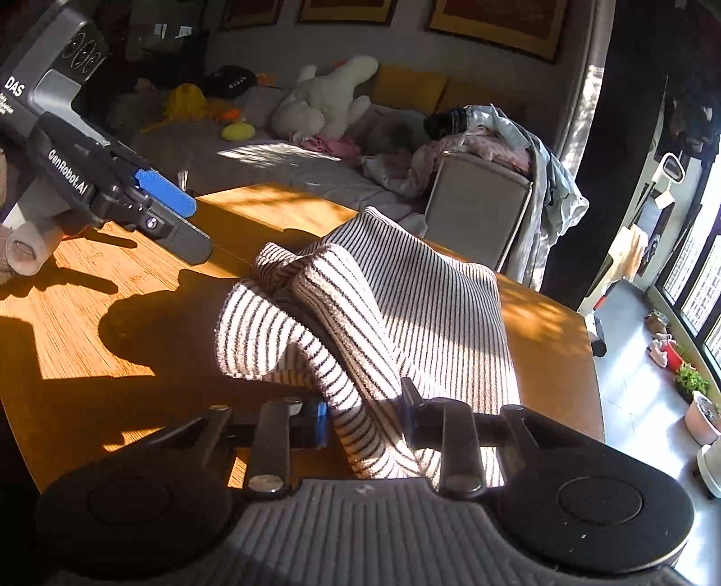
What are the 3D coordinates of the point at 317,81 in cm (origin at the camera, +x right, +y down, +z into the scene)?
(-23.7, -112.5, 141.0)

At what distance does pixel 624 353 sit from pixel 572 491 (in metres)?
2.193

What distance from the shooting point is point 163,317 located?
0.774 ft

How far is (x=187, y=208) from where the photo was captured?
231 mm

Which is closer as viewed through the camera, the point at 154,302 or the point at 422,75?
the point at 154,302

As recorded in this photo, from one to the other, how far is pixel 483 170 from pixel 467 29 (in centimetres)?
115.5

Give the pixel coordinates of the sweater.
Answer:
(429, 305)

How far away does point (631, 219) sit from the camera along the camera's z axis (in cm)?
119.1

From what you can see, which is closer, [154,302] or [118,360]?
[118,360]

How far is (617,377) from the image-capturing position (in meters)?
1.337

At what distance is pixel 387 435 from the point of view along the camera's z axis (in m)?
0.118

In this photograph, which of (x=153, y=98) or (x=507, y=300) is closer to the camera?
(x=507, y=300)

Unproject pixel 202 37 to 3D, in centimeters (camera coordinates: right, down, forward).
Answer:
(-136.4, -226.7, 190.4)

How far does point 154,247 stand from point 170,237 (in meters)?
0.217

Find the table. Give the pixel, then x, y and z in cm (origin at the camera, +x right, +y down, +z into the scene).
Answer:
(111, 279), at (-23.8, -2.5, 25.1)

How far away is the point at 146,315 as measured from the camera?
232 mm

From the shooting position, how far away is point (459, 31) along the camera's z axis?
48.18 inches

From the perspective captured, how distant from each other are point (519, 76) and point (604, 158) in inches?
24.79

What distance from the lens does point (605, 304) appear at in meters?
2.114
